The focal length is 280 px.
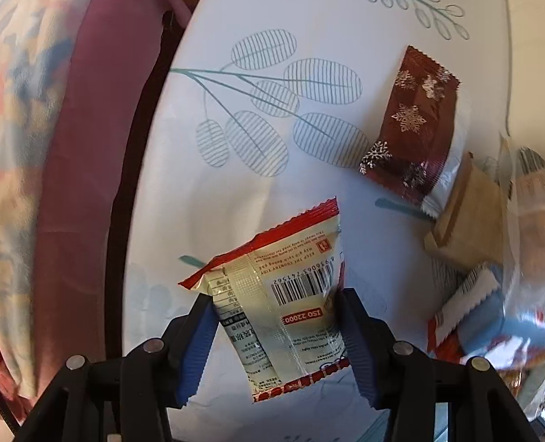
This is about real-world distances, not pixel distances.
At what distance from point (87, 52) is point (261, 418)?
431 mm

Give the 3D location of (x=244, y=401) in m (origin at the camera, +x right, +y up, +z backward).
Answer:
(-0.020, -0.127, -0.163)

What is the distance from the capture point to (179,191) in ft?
0.430

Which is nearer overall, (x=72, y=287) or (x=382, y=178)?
(x=382, y=178)

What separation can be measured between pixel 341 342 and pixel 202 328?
6.2cm

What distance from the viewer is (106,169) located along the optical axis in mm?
393

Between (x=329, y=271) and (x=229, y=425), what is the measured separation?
163mm

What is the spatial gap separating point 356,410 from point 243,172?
0.195 meters

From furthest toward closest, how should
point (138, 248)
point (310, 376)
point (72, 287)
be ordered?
point (72, 287) → point (138, 248) → point (310, 376)

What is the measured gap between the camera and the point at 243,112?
124 mm

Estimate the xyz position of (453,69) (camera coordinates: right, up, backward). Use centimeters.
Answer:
(10.8, 9.1, -12.0)

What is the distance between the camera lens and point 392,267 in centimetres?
14.5

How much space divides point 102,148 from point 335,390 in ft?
1.430

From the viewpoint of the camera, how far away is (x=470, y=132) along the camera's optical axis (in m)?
0.128

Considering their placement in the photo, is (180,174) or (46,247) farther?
(46,247)

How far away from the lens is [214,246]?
138 mm

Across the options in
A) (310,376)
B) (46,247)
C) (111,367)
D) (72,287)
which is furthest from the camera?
(72,287)

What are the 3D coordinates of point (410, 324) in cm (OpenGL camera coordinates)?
(9.0, -6.7, -15.5)

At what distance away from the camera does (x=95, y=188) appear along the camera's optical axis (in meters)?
0.378

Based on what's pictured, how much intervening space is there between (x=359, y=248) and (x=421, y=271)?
0.046m

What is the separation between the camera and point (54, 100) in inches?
8.96

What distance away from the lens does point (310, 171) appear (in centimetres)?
13.1

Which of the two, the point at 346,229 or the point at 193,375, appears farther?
the point at 346,229
